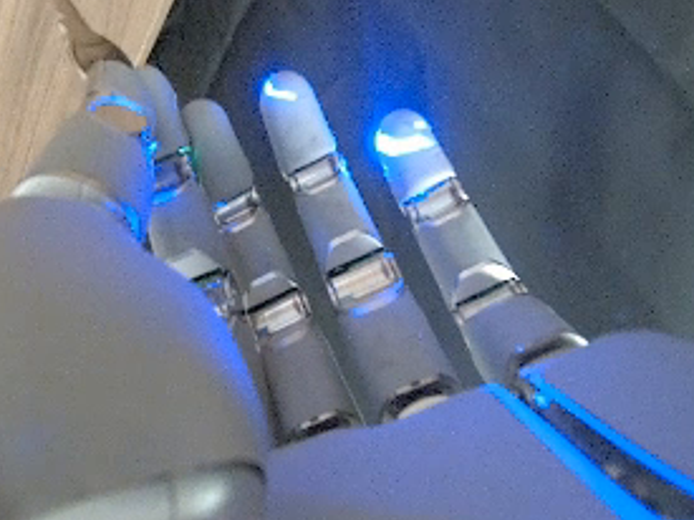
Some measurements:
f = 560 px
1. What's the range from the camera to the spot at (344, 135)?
About 0.481 m
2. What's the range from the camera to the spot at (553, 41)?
About 0.407 m
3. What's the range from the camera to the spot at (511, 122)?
About 0.433 m
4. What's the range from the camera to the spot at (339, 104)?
About 0.474 m
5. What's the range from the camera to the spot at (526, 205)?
About 0.449 m
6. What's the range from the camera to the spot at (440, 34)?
About 0.429 m
